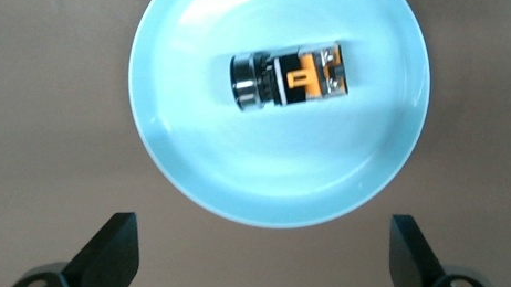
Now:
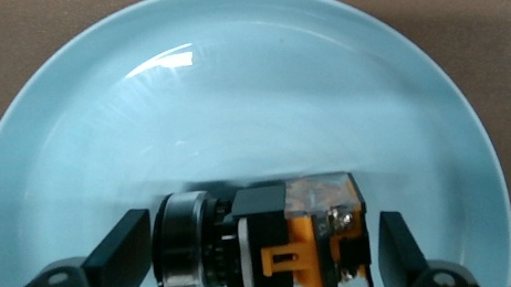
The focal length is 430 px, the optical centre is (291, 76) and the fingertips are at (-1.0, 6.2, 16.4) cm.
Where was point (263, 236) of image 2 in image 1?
[287, 67]
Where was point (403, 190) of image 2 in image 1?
[368, 49]
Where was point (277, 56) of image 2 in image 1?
out of view
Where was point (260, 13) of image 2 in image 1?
out of view
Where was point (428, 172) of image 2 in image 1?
[384, 40]
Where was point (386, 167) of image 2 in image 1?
[358, 36]
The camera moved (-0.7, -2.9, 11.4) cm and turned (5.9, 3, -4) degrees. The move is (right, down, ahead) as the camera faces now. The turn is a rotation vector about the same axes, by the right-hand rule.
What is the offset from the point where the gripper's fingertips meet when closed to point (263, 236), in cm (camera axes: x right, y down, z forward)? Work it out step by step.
In image 1: (287, 67)
Lens distortion: small
With the camera's turn undone = (287, 67) rotated by (-5.9, -3, 4) degrees = (263, 110)
Disparity in y = 110 - 236 = -126 px
Pixels from centre = 110 - 76 = 34 px
Depth = (focal length * move down - pixels from centre * move ahead) / disparity = (430 * (-2.9) - 34 * 11.4) / (-126) = (-1247 - 387.6) / (-126) = -1634.6 / (-126) = 13.0 cm
Right of the camera = (x - centre x) * depth / focal length = (263 - 291) * 13.0 / 430 = -0.8 cm
Down from the camera = (y - centre y) * depth / focal length = (236 - 76) * 13.0 / 430 = 4.8 cm
From the fingertips = (right, down, depth) - fingertips = (-0.8, 4.8, 13.0) - (-1.0, 6.2, 16.4) = (0.2, -1.4, -3.4) cm
Would closing now pinch that exact spot? maybe
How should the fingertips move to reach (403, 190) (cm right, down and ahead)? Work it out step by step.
In image 1: (368, 49)
Lens distortion: small
With the camera's turn undone = (368, 49) rotated by (-5.9, -3, 4) degrees = (345, 98)
Disparity in y = 98 - 190 = -92 px
Pixels from centre = 98 - 76 = 22 px
Depth = (focal length * move down - pixels from centre * move ahead) / disparity = (430 * (-2.9) - 22 * 11.4) / (-92) = (-1247 - 250.8) / (-92) = -1497.8 / (-92) = 16.3 cm
Right of the camera = (x - centre x) * depth / focal length = (403 - 291) * 16.3 / 430 = 4.2 cm
Down from the camera = (y - centre y) * depth / focal length = (190 - 76) * 16.3 / 430 = 4.3 cm
From the fingertips = (right, down, depth) - fingertips = (4.2, 4.3, 16.3) - (-1.0, 6.2, 16.4) = (5.2, -1.9, -0.1) cm
Would closing now pinch that exact spot? no
